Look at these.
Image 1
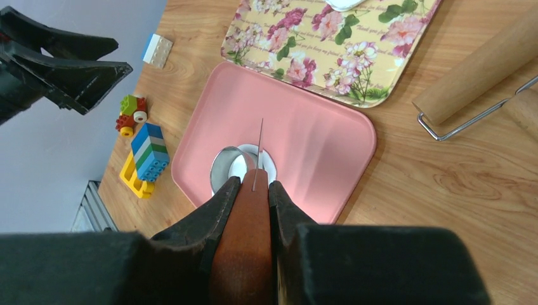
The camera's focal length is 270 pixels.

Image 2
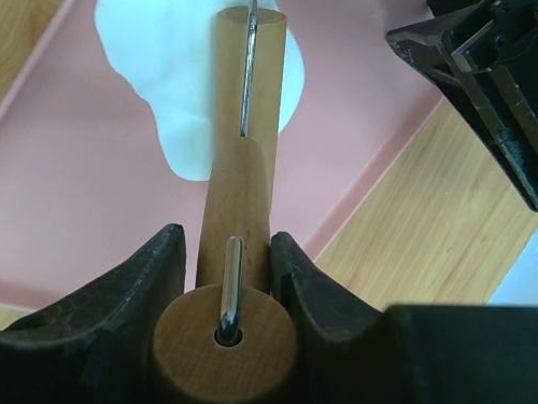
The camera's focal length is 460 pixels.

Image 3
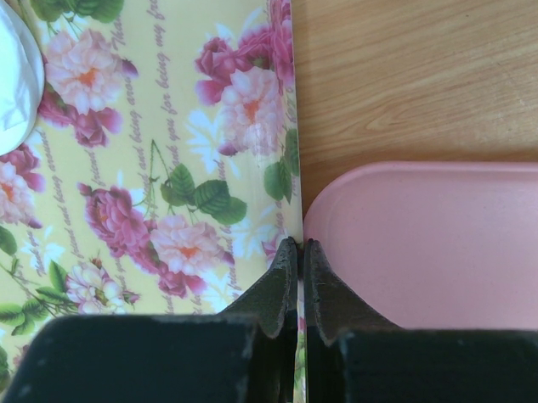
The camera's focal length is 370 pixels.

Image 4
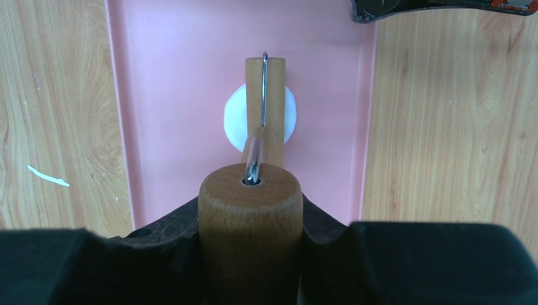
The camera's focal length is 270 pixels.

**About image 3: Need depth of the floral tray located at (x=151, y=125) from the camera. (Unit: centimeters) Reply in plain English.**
Looks like 15.2 centimetres.

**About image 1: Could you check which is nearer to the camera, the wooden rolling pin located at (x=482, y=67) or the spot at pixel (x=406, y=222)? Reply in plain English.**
The wooden rolling pin located at (x=482, y=67) is in front.

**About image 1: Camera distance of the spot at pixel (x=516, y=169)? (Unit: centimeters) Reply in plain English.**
20.2 centimetres or so.

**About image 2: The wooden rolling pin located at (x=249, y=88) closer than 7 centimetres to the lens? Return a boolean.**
False

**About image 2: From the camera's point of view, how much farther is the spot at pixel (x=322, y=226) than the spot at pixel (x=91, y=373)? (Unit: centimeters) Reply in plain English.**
The gap is 26.6 centimetres.

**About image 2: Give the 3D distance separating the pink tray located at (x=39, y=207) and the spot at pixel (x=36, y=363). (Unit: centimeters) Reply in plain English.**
My estimate is 18.7 centimetres.

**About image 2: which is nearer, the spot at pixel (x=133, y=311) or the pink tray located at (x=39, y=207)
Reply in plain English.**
The nearer one is the spot at pixel (x=133, y=311).

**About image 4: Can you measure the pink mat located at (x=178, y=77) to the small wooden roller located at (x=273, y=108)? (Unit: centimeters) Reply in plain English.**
Best guess: 8.5 centimetres.

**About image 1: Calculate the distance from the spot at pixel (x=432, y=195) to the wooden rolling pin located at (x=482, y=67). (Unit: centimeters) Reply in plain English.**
Just about 10.6 centimetres.

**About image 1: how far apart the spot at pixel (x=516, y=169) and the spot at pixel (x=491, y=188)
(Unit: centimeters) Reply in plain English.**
approx 2.1 centimetres

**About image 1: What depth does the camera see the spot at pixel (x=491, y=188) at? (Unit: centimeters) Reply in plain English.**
Roughly 20.8 centimetres from the viewpoint.

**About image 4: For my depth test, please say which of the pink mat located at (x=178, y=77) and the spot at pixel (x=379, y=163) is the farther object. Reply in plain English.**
the spot at pixel (x=379, y=163)

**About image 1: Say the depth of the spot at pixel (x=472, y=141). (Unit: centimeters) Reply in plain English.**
22.2 centimetres.

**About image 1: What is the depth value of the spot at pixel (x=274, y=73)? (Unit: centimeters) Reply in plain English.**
Roughly 37.6 centimetres.

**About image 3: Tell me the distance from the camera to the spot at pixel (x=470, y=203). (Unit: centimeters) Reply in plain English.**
Roughly 13.4 centimetres from the viewpoint.

